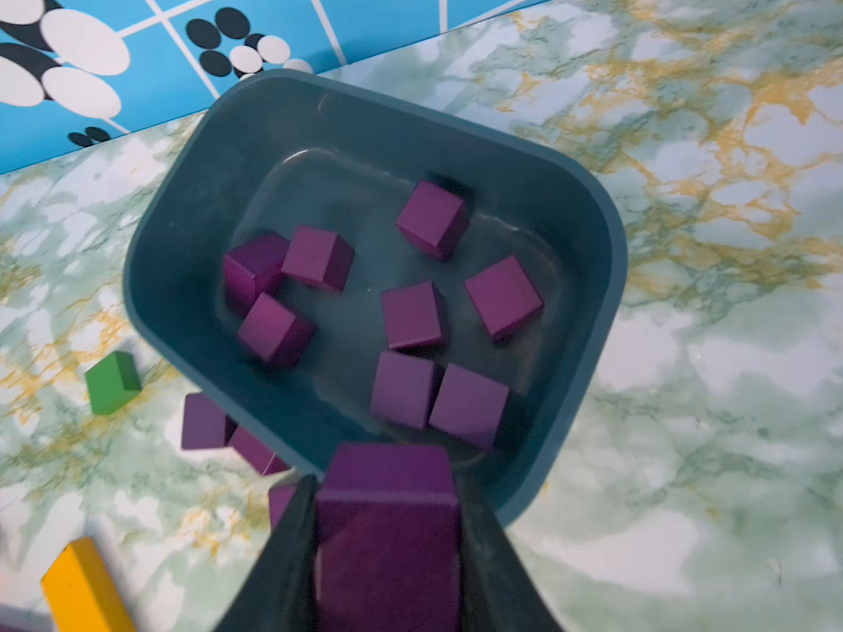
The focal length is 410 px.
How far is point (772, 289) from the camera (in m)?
0.198
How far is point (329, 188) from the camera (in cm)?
28.5
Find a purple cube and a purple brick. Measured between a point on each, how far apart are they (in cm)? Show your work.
Purple cube: at (502, 293), depth: about 20.2 cm
Purple brick: at (320, 255), depth: about 23.9 cm
Offset in the image plane: about 9.7 cm
Depth offset = 23.9 - 20.2 = 3.7 cm
Distance = sqrt(offset in the image plane^2 + depth offset^2) = sqrt(9.7^2 + 3.7^2) = 10.4 cm
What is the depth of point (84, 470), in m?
0.278
